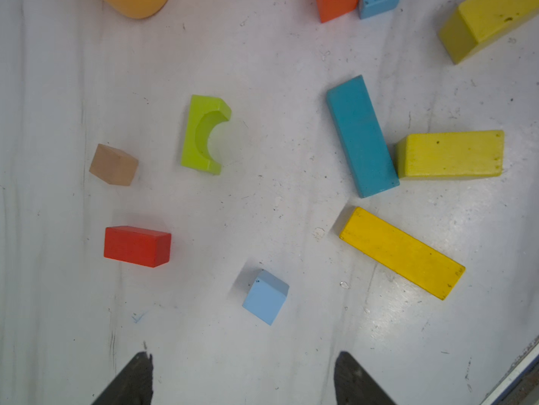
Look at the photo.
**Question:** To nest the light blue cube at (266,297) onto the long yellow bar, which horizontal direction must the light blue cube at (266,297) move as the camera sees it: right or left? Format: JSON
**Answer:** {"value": "right"}

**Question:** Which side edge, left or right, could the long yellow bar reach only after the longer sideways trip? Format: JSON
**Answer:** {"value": "left"}

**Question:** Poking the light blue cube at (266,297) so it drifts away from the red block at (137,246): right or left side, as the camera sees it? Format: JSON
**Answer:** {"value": "left"}

